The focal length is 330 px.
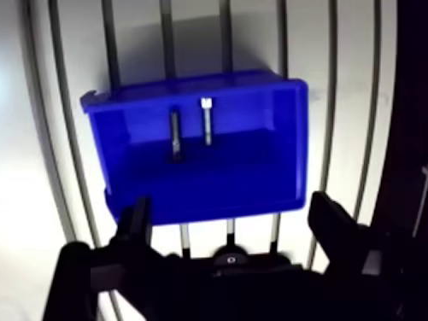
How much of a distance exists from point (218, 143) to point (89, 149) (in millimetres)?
124

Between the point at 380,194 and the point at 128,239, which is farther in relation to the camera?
the point at 380,194

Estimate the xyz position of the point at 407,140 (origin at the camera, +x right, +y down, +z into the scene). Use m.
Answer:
(0.931, -0.096, 1.367)

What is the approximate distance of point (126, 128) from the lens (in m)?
0.291

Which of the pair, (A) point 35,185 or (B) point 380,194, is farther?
(B) point 380,194

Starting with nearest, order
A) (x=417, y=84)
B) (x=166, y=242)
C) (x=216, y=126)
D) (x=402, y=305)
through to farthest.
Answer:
(x=402, y=305), (x=216, y=126), (x=166, y=242), (x=417, y=84)

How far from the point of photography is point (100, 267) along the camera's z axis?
0.114 metres

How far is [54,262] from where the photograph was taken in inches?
13.39

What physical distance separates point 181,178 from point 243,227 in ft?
0.345

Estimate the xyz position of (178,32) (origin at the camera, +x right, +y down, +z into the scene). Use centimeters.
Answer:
(-2.9, -10.9, 26.4)

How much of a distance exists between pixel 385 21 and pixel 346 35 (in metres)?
0.049

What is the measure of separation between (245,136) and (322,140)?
0.080 metres

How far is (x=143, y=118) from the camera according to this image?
0.289m

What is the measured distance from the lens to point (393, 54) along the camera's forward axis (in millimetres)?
283

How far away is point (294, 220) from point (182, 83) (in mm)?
194

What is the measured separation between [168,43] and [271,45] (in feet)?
0.298

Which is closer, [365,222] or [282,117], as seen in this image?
[282,117]

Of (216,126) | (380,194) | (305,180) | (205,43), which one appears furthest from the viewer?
(380,194)

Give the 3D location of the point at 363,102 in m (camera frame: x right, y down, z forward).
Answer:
(0.151, -0.058, 0.302)

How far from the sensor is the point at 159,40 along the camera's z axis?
265 millimetres

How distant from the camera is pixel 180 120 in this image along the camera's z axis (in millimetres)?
293

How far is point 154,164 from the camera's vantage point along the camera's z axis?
0.298 meters

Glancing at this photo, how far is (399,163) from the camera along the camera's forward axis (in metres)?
1.414
